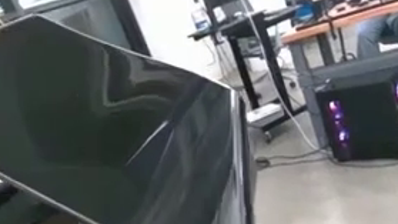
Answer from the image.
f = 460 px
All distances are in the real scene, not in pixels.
The point at (197, 53) and the point at (270, 159) sit about 2.47 meters from each other.
Measured from the camera, the point at (354, 127) is 2.78 meters away.
Of the point at (321, 100) and the point at (184, 57), the lower depth value goes to the point at (321, 100).
The distance from the camera to the point at (270, 159) comes out to 3.33 meters.
